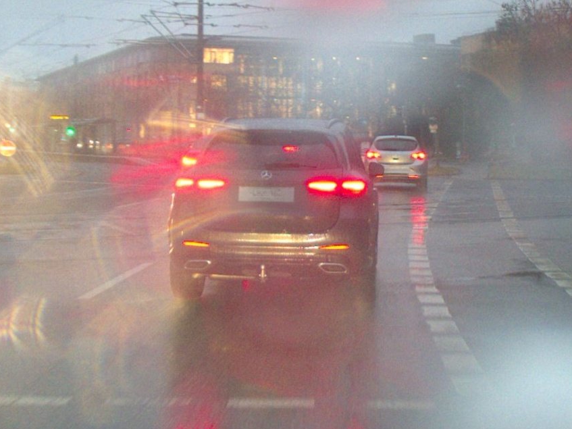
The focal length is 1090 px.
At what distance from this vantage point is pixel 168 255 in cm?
882

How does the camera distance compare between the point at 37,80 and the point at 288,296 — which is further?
the point at 37,80

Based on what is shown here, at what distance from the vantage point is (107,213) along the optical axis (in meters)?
8.79

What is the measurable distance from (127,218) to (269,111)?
1.41 meters

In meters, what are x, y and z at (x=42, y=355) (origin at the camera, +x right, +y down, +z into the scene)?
(-1.65, 0.90, 7.44)

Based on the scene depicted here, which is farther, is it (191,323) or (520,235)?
(520,235)

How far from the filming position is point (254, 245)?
8868 mm

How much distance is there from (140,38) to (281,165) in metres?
43.2

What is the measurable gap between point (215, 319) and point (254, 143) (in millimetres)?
1383

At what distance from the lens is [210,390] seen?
879 centimetres

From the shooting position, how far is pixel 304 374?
8710 millimetres

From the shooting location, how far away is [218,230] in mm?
8866

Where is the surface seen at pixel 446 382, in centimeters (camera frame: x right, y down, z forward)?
(125, 125, 866)

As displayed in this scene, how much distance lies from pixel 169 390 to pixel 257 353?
0.74m

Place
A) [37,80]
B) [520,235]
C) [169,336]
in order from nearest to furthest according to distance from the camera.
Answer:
1. [169,336]
2. [520,235]
3. [37,80]

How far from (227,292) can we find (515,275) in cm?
390

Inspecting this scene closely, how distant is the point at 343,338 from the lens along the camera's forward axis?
28.5 ft

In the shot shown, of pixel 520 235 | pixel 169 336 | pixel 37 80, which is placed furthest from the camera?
pixel 37 80

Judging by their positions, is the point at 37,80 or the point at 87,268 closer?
the point at 87,268

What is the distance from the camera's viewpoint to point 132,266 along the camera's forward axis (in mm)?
8853

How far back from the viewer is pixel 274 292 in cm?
885

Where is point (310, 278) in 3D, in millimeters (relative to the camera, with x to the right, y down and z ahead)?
(194, 482, 8793)

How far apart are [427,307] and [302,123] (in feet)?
5.66
